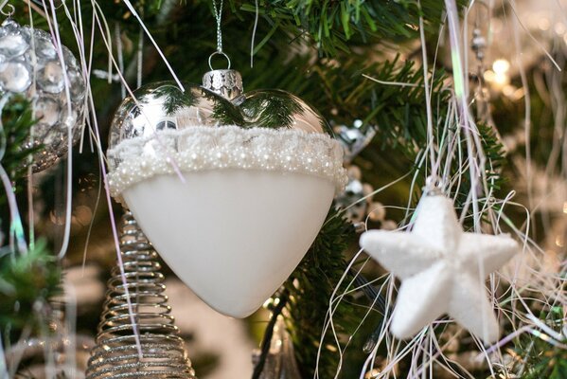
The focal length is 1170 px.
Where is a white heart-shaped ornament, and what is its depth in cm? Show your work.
Pixel: (225, 184)
Edge pixels: (140, 89), (297, 263)
Apparent size = √((297 - 140)² + (263 - 89)²) = 234 px
Real size ≈ 8.2 cm
Depth = focal length × real size / apparent size = 1170 × 8.2 / 234 = 41.0 cm
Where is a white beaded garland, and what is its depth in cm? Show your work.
Pixel: (225, 153)
Edge pixels: (108, 155), (341, 152)
Apparent size = √((341 - 108)² + (155 - 152)²) = 233 px
Real size ≈ 8.0 cm
Depth = focal length × real size / apparent size = 1170 × 8.0 / 233 = 40.2 cm
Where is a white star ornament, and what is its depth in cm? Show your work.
Pixel: (441, 269)
Edge pixels: (390, 231), (498, 335)
Apparent size = √((498 - 390)² + (335 - 231)²) = 150 px
Real size ≈ 4.6 cm
Depth = focal length × real size / apparent size = 1170 × 4.6 / 150 = 35.9 cm
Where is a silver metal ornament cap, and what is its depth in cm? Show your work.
Pixel: (223, 82)
Edge pixels: (203, 78), (242, 88)
Apparent size = √((242 - 203)² + (88 - 78)²) = 40 px
Real size ≈ 1.5 cm
Depth = focal length × real size / apparent size = 1170 × 1.5 / 40 = 43.9 cm
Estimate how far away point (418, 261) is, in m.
0.35
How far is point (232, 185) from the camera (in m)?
0.40
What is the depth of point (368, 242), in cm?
35.4
